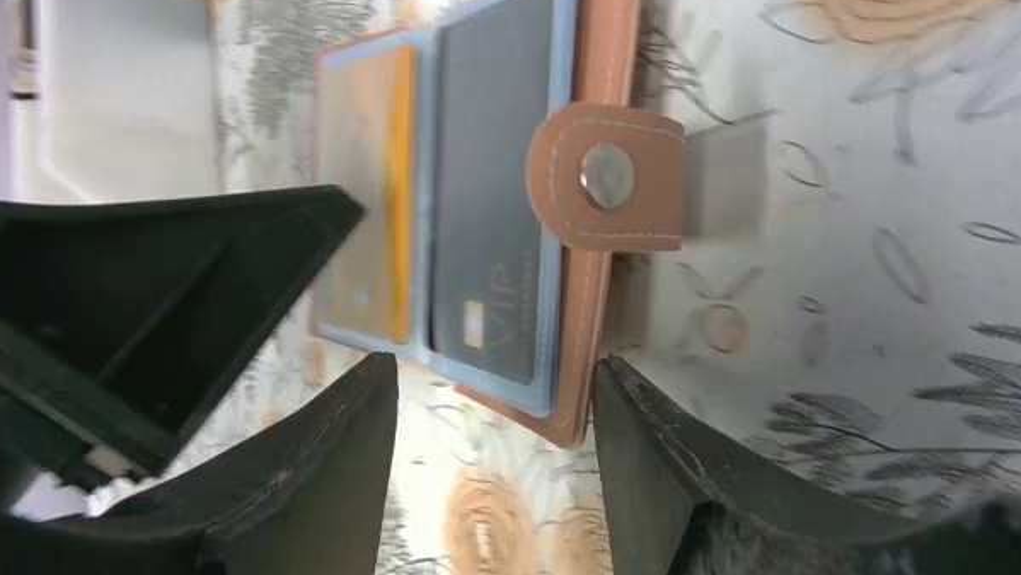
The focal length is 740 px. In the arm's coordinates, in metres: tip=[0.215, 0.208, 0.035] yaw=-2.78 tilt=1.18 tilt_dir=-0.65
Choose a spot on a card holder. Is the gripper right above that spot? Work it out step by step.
Card holder: at (438, 289)
Where the gripper would land: (553, 370)
Gap right in the picture ≈ -0.043 m
Gap up in the picture ≈ 0.018 m
Picture right, in the arm's axes = (cos(yaw), sin(yaw)) = (cos(-2.78), sin(-2.78)) = (-0.935, -0.354)
Picture up, in the arm's axes = (-sin(yaw), cos(yaw)) = (0.354, -0.935)
Move = gap right * picture right + gap up * picture up = -0.043 * (-0.935, -0.354) + 0.018 * (0.354, -0.935) = (0.047, -0.002) m
New position = tip + move = (0.215, 0.208) + (0.047, -0.002) = (0.262, 0.206) m
Distance to move = sqrt(0.047^2 + (-0.002)^2) = 0.047 m
Lined up (within 0.02 m)? 0.047 >= 0.02, so no
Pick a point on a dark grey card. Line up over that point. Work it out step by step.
Dark grey card: at (493, 67)
Where the gripper would land: (553, 370)
Gap right in the picture ≈ -0.017 m
Gap up in the picture ≈ 0.071 m
Picture right, in the arm's axes = (cos(yaw), sin(yaw)) = (cos(-2.78), sin(-2.78)) = (-0.935, -0.354)
Picture up, in the arm's axes = (-sin(yaw), cos(yaw)) = (0.354, -0.935)
Move = gap right * picture right + gap up * picture up = -0.017 * (-0.935, -0.354) + 0.071 * (0.354, -0.935) = (0.041, -0.060) m
New position = tip + move = (0.215, 0.208) + (0.041, -0.060) = (0.256, 0.148) m
Distance to move = sqrt(0.041^2 + (-0.060)^2) = 0.073 m
Lined up before the move (within 0.02 m)? 0.073 >= 0.02, so no
